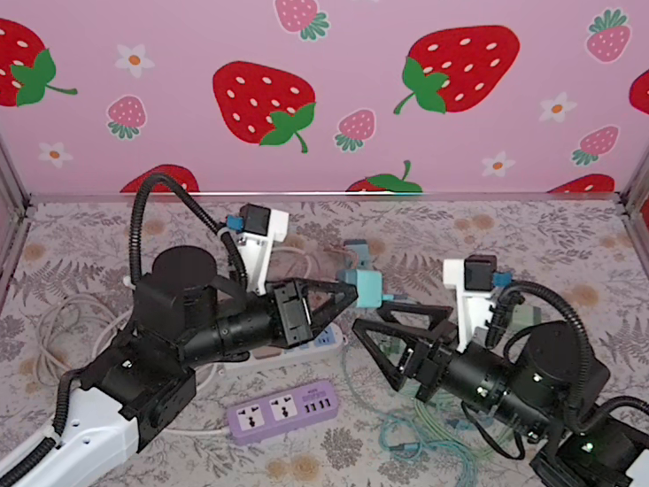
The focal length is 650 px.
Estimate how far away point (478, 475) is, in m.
0.900
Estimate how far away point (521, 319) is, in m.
1.032
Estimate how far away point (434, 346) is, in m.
0.606
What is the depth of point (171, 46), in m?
1.038
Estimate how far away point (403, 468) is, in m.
0.907
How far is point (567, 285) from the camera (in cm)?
111.8
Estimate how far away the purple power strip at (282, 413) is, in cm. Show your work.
Physical span ~ 16.6 cm
Opposite edges: (227, 428), (338, 398)
Apparent span = sqrt((338 - 227)**2 + (428 - 398)**2) = 115 px
Depth = focal length * physical span / apparent span = 650 * 16.6 / 115 = 93.8 cm
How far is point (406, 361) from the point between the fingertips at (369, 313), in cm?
8.0
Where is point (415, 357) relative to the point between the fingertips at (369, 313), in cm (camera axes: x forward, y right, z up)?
-7.7, 3.5, -3.5
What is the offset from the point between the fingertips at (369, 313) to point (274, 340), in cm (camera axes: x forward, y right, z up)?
-4.3, -10.0, -2.3
